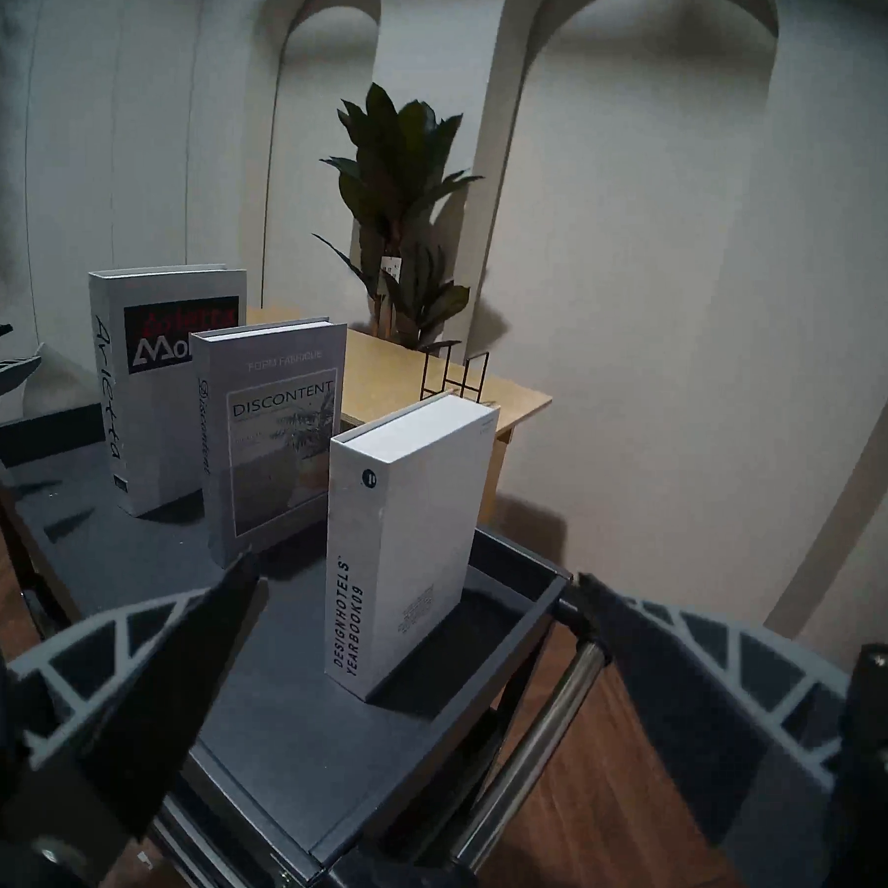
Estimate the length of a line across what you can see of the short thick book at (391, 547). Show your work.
Actual span ≈ 24.0 cm
Endpoints: (363, 698), (420, 402)
Span in pixels = √((420 − 363)² + (698 − 402)²) = 301 px
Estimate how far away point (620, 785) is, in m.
1.139
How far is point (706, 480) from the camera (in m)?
1.306
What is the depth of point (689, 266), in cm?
134.3
